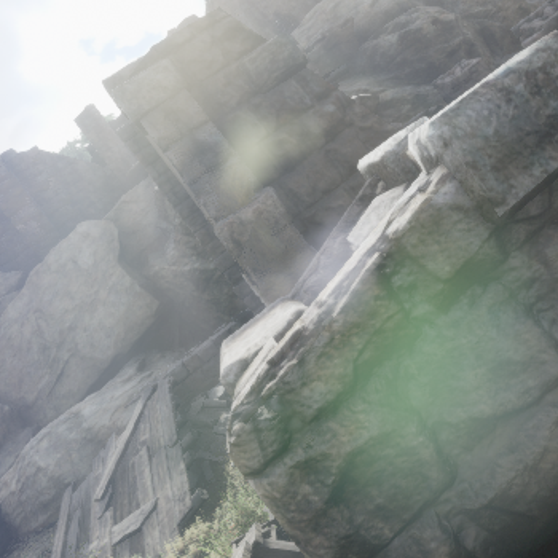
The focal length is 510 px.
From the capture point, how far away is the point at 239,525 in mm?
7529

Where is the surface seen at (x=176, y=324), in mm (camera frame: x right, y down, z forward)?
(-4058, 1619, 20793)

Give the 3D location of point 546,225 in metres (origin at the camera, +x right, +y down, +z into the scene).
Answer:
(0.70, -0.15, 1.32)

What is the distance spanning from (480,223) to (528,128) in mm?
274

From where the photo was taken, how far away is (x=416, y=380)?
1.30 m

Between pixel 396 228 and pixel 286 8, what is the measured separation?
31.5 metres

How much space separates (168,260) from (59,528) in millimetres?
9826

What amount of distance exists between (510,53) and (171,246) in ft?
58.1

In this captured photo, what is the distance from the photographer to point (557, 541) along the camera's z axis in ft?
4.38

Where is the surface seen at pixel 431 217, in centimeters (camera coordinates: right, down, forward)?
(39, -16, 127)

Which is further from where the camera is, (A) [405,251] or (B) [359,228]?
(B) [359,228]

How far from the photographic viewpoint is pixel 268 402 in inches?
49.2

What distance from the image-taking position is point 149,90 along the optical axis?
5.42m

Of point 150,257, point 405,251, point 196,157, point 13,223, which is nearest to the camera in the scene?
point 405,251

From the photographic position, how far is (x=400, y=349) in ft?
4.22

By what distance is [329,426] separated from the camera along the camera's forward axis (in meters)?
1.27

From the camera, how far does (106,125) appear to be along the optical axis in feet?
86.4

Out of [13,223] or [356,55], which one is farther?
[13,223]

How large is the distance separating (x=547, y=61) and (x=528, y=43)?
12.7 metres

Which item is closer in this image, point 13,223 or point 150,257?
point 150,257

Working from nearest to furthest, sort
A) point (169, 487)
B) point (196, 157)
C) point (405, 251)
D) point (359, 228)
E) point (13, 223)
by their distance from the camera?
point (405, 251) < point (359, 228) < point (196, 157) < point (169, 487) < point (13, 223)

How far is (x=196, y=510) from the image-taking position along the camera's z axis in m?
9.25

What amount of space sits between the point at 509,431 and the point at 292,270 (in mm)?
3691
